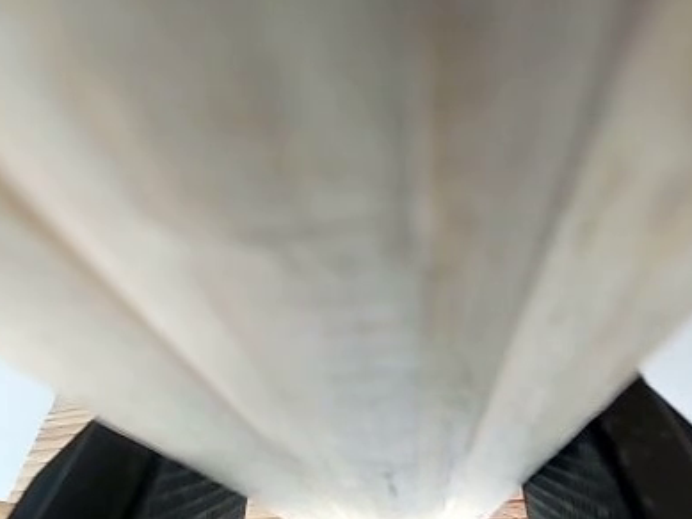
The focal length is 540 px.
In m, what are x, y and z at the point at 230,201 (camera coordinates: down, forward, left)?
(-0.005, 0.045, 0.010)

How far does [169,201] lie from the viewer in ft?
0.150

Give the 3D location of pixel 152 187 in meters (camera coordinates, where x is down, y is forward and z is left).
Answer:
(-0.006, 0.045, 0.016)

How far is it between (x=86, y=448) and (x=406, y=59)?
0.184 feet

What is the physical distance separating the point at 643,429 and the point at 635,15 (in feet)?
0.143

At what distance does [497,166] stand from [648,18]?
0.015m

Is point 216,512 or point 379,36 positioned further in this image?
point 216,512

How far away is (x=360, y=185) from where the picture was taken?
0.044m

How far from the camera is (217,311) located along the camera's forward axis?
0.171 feet

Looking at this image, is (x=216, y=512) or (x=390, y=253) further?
(x=216, y=512)

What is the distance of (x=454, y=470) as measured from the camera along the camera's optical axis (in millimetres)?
67

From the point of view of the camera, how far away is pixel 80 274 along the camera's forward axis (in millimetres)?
51

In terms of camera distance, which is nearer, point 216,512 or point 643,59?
point 643,59

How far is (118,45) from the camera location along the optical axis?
0.131 feet

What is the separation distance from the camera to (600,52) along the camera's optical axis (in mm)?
40

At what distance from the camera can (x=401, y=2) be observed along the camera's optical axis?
3.7 centimetres

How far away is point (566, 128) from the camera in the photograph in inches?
1.67

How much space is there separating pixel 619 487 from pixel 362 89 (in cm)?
4.8

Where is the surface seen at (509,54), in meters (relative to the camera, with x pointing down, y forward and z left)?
(-0.015, 0.039, -0.012)

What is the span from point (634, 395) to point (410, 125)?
0.046 meters
